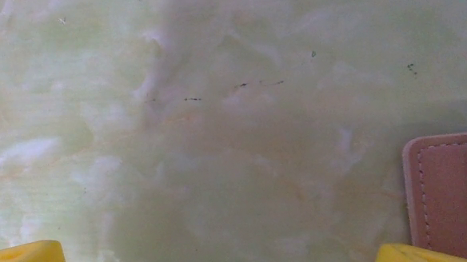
Input: Relative to the hand, does the brown card holder at pixel column 437, row 160 fall on the left or right?
Output: Right.
Input: Estimate how much forward motion is left before the fingertips draw even with the brown card holder at pixel column 437, row 160. Report lengths in cm.
Output: 0.8 cm.
Input: image from the wrist: is it up or down to get on the brown card holder at pixel column 437, row 160
Output: Up.
